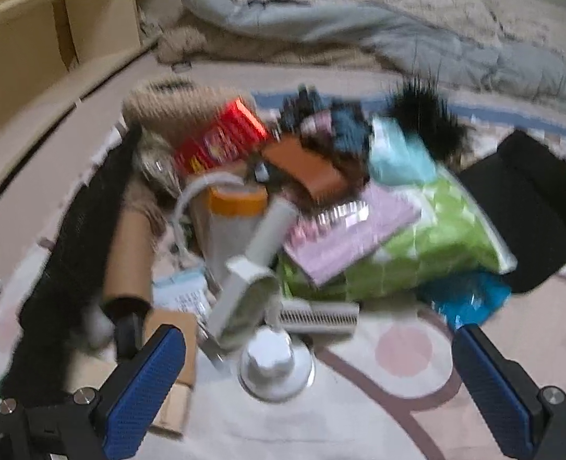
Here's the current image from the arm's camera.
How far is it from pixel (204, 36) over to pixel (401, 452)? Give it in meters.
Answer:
0.788
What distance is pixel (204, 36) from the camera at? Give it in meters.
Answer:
0.621
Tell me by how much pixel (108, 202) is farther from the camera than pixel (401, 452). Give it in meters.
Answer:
0.080
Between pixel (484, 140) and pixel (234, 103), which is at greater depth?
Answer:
pixel (484, 140)
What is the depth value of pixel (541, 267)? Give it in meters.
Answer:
0.227
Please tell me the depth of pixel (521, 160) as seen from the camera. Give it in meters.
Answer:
0.250
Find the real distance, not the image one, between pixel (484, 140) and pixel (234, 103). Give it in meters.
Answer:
0.346
